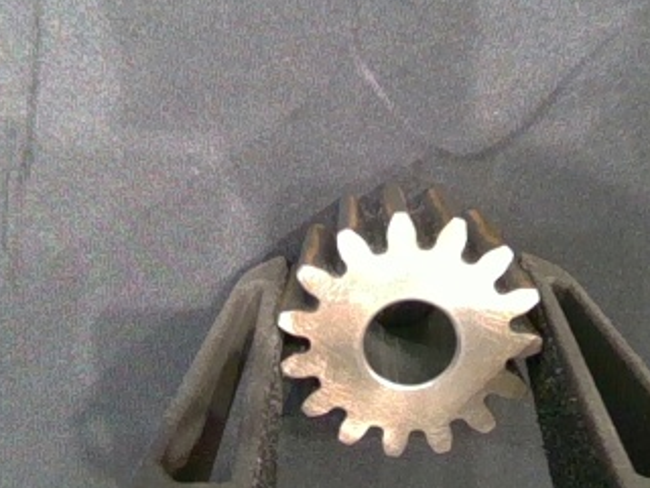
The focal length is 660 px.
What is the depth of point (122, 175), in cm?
11.5
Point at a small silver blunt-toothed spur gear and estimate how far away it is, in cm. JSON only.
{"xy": [453, 348], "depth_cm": 10.2}
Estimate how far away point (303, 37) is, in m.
0.107
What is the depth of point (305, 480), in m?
0.140
